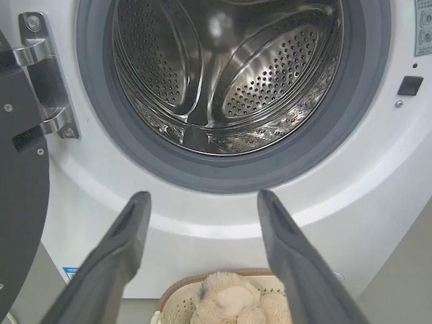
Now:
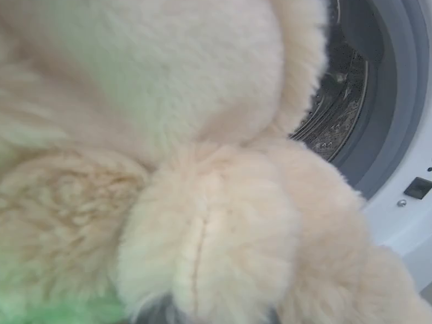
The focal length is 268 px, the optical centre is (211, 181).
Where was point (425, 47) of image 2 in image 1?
out of view
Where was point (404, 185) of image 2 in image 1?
[396, 87]
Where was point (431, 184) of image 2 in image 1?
[420, 79]
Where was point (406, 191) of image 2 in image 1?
[399, 92]
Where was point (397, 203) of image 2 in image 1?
[394, 105]
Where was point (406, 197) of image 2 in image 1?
[401, 97]
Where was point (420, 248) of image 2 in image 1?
[427, 140]
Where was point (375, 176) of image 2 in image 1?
[367, 86]
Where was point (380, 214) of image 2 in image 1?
[383, 120]
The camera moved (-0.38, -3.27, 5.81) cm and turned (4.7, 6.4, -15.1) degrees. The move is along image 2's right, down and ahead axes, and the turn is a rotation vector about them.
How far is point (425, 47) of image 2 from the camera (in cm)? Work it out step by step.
In image 1: out of view, so can't triangulate
Estimated depth ≈ 20.2 cm
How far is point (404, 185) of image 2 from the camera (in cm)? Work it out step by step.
In image 1: (396, 87)
Lens distortion: too large to triangulate
Estimated depth ≈ 27.2 cm
